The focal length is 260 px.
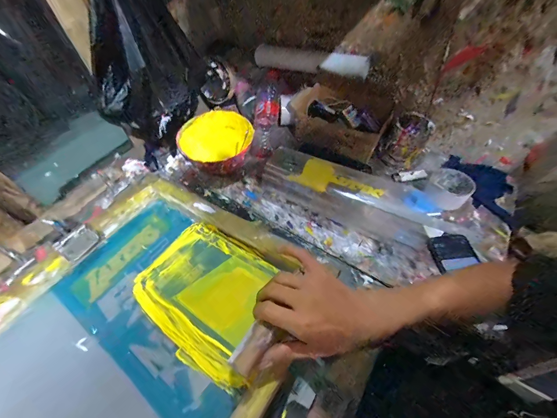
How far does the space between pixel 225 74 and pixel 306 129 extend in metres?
0.296

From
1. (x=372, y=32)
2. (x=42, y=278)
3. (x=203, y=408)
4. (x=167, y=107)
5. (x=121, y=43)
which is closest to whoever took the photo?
(x=203, y=408)

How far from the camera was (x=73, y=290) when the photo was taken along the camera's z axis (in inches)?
18.34

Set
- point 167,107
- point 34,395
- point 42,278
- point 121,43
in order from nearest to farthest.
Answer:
point 34,395, point 42,278, point 121,43, point 167,107

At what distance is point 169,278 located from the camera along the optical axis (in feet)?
1.468

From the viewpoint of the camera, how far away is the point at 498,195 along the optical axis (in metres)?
0.573

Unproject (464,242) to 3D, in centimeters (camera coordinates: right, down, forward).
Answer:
(35.1, 6.4, 48.4)

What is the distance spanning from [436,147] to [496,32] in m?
0.251

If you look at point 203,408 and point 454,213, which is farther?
point 454,213

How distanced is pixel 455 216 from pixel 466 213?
2.4cm

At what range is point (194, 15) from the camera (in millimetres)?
655

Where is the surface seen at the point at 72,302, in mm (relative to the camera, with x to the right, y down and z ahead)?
(-362, 165, 451)

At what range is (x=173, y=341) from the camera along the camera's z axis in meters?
0.385

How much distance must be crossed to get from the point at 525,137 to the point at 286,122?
0.539 metres

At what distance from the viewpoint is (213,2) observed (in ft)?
2.098

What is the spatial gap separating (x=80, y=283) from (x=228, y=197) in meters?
0.324

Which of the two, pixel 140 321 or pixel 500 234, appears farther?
pixel 500 234

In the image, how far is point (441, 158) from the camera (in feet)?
2.156

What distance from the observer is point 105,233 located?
50.8cm

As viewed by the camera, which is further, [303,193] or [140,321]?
[303,193]

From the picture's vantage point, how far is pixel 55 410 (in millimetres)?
391

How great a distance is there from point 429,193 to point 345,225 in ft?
0.669

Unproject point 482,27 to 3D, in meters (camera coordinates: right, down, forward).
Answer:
(0.376, -0.334, 0.474)
